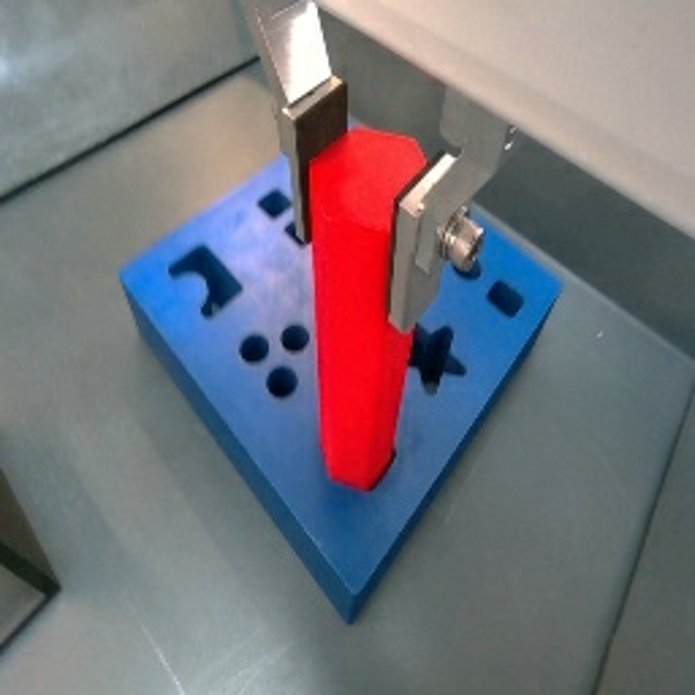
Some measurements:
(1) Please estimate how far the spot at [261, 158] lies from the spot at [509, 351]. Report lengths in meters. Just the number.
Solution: 0.290
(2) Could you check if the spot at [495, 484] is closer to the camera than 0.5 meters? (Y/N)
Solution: Y
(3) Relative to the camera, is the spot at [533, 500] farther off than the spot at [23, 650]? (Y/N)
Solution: Y
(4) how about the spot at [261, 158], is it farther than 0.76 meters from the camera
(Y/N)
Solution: N
